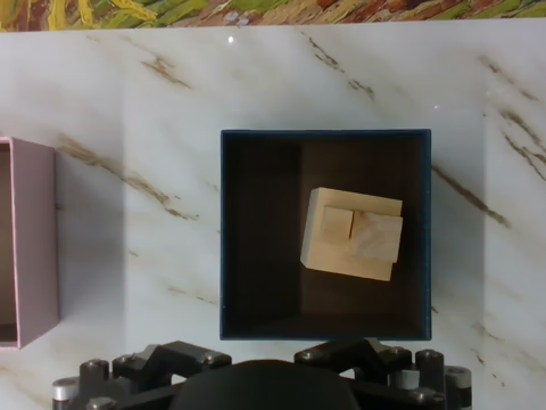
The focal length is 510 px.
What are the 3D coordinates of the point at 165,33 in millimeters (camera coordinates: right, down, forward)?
(-88, -141, 422)

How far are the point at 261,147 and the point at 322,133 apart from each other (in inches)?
3.20

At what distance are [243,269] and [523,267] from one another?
233 millimetres

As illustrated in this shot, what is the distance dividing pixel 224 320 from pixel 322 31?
24.5 centimetres

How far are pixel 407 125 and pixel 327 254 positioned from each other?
0.460ft

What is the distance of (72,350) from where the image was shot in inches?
16.63

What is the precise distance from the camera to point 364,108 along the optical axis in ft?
1.398

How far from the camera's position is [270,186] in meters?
0.422

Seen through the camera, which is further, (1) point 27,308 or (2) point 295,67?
(2) point 295,67

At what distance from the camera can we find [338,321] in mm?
405

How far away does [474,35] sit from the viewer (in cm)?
42.8

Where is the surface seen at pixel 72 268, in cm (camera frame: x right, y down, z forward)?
(-16.4, 5.2, 42.2)

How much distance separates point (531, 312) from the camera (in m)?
0.432

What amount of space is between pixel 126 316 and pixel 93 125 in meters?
0.158

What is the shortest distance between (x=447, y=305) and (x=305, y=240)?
0.134 meters

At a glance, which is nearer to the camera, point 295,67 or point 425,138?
point 425,138

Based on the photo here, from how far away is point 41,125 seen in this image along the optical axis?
0.420 metres

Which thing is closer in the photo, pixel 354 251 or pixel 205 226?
pixel 354 251

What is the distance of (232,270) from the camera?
416 millimetres

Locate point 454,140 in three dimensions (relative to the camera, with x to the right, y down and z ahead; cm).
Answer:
(15.1, -5.3, 42.9)

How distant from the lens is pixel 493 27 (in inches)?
16.85
